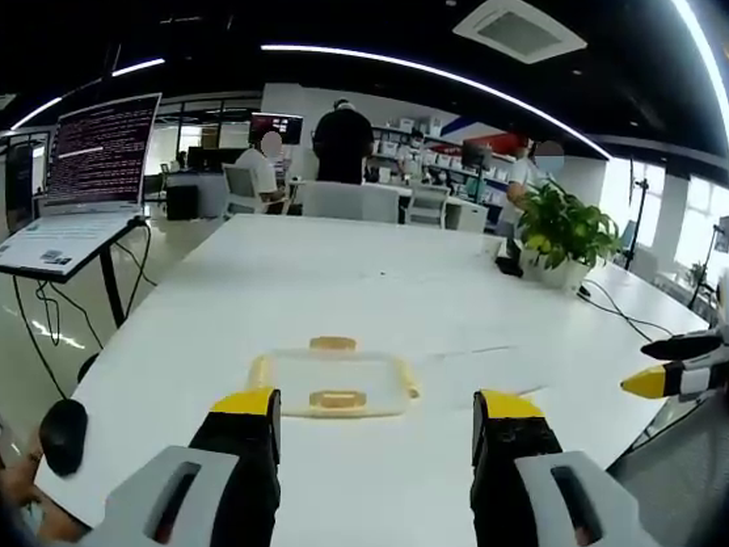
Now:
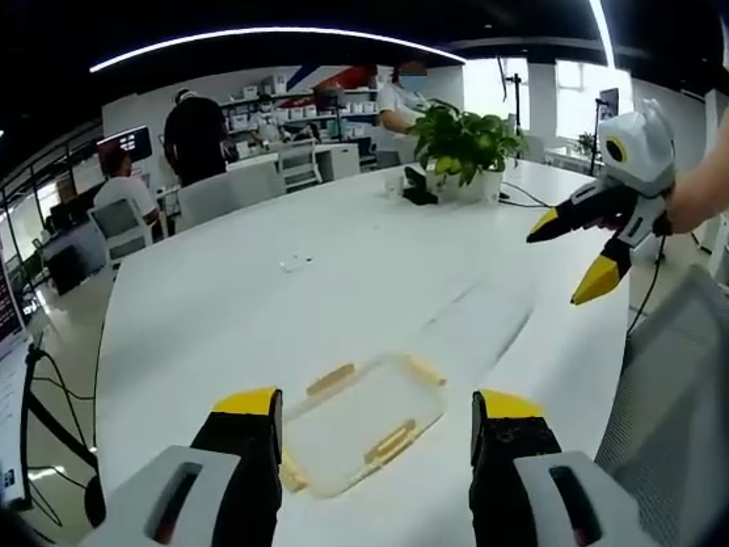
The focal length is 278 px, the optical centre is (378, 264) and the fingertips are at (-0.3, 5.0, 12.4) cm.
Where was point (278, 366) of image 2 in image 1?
[305, 327]
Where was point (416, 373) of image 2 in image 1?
[399, 377]
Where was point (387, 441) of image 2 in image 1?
[336, 394]
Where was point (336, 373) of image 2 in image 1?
[339, 339]
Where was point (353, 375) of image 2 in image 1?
[351, 353]
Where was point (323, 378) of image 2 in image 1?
[327, 337]
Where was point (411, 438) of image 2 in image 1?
[361, 412]
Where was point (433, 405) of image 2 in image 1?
[397, 405]
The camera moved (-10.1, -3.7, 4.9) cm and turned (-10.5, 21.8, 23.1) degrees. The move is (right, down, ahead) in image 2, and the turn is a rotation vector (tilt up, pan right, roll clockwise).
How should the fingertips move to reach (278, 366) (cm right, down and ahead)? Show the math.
In image 1: (305, 327)
Lens distortion: too large to triangulate
Estimated depth ≈ 32.4 cm
Right of the camera ≈ -12.9 cm
Down from the camera ≈ 13.1 cm
From the fingertips = (right, down, depth) − fingertips = (-12.9, 13.1, 32.4) − (-0.3, 5.0, 12.4) = (-12.6, 8.1, 20.0) cm
Between the fingers? no
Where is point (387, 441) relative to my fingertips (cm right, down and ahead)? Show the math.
In image 1: (336, 394)
Lens distortion: large, but it has little effect on this depth
Without the rotation = (336, 394) rotated by (10.5, -21.8, -23.1) degrees = (275, 374)
Parallax in x = 275 − 387 = -112 px
Pixels from centre = 275 − 378 = -103 px
Depth = (focal length × move right − pixels from centre × move ahead) / parallax = (278 × (-10.1) − (-103) × 4.9) / (-112) = (-2807.8 − (-504.7)) / (-112) = -2303.1 / (-112) = 20.6 cm
Right of the camera ≈ 0.8 cm
Down from the camera ≈ 15.4 cm
From the fingertips = (right, down, depth) − fingertips = (0.8, 15.4, 20.6) − (-0.3, 5.0, 12.4) = (1.1, 10.4, 8.2) cm
Between the fingers? no
